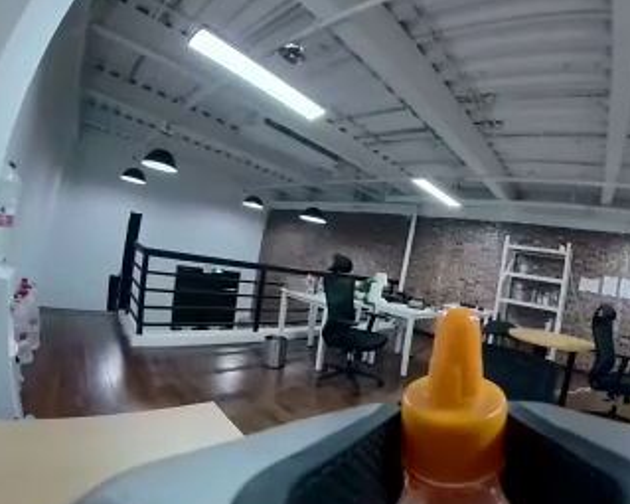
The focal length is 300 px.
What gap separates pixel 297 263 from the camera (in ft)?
21.367

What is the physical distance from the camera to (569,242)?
3417mm

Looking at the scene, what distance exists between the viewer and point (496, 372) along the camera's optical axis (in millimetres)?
934

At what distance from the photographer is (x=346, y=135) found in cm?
408.9

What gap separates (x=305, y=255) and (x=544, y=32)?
5576 millimetres

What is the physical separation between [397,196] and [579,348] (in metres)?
4.170

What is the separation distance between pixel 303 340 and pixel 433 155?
3.246 metres

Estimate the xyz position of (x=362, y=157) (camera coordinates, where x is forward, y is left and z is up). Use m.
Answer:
(4.398, -0.650, 1.427)

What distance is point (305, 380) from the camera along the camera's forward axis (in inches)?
114.16

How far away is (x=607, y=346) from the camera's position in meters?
1.749

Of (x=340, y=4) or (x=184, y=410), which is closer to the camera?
(x=184, y=410)

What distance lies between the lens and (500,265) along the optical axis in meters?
4.191

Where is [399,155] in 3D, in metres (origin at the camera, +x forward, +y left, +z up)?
(4.357, -1.225, 1.505)

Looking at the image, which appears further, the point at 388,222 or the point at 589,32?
the point at 388,222

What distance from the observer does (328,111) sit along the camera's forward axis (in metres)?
3.650

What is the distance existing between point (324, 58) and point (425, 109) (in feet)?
3.488

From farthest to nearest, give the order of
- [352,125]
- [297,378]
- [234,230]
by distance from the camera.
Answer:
[234,230] > [352,125] > [297,378]

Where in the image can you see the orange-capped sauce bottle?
(449, 499)
